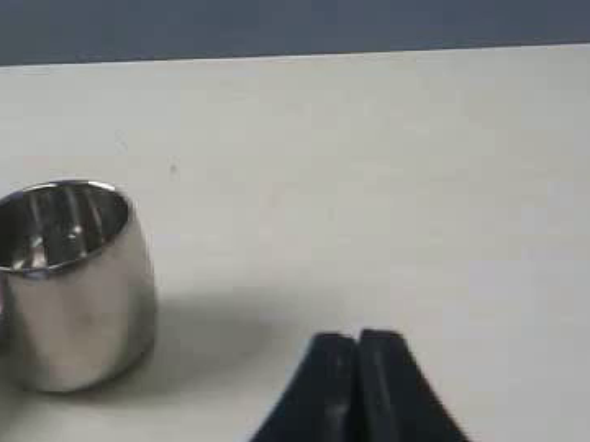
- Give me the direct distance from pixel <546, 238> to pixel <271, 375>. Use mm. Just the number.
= 183
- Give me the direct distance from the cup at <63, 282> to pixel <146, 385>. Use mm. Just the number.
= 73
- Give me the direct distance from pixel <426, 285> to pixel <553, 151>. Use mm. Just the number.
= 170
